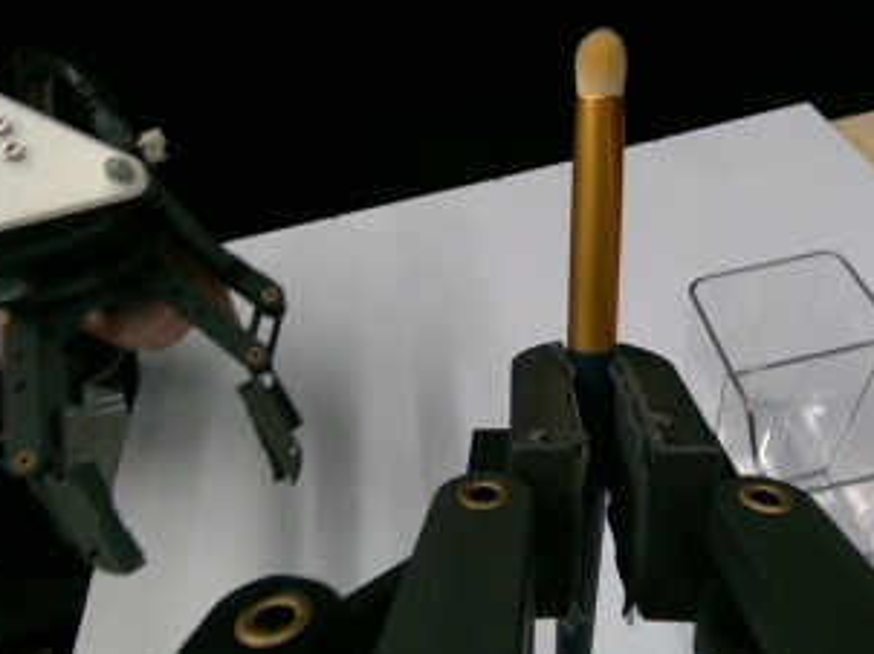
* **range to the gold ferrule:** 8.5 cm
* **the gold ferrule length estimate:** 3.6 cm
